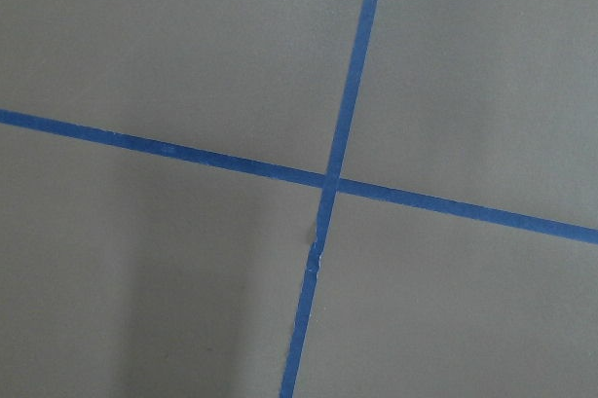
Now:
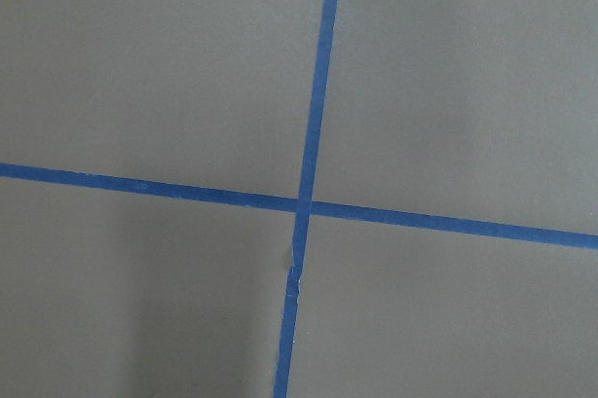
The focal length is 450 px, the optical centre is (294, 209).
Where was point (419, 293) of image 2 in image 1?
[438, 278]
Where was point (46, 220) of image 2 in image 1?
[70, 176]
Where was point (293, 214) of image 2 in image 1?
[320, 190]
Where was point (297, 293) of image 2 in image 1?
[317, 268]
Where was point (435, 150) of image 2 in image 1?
[469, 136]
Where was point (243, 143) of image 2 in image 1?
[275, 114]
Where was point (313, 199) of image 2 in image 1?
[341, 176]
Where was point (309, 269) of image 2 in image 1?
[331, 245]
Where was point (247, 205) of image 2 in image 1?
[274, 177]
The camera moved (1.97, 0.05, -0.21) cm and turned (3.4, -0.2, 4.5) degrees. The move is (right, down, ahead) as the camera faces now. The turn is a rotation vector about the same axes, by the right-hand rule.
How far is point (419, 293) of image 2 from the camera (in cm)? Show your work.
Same point in image 1: (438, 278)
Lens distortion: small
Corrected for the turn = (438, 278) rotated by (-3.4, 0.2, -4.5) degrees = (447, 294)
Parallax in x = 447 - 419 = 28 px
Pixels from centre = 447 - 294 = 153 px
Depth = (focal length * move right - pixels from centre * move ahead) / parallax = (450 * 1.97 - 153 * (-0.21)) / 28 = (886.5 - (-32.13)) / 28 = 918.63 / 28 = 32.8 cm
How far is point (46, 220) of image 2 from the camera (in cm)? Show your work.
Same point in image 1: (70, 176)
Lens distortion: small
Corrected for the turn = (70, 176) rotated by (-3.4, 0.2, -4.5) degrees = (71, 220)
Parallax in x = 71 - 46 = 25 px
Pixels from centre = 71 - 294 = -223 px
Depth = (focal length * move right - pixels from centre * move ahead) / parallax = (450 * 1.97 - (-223) * (-0.21)) / 25 = (886.5 - 46.83) / 25 = 839.67 / 25 = 33.6 cm
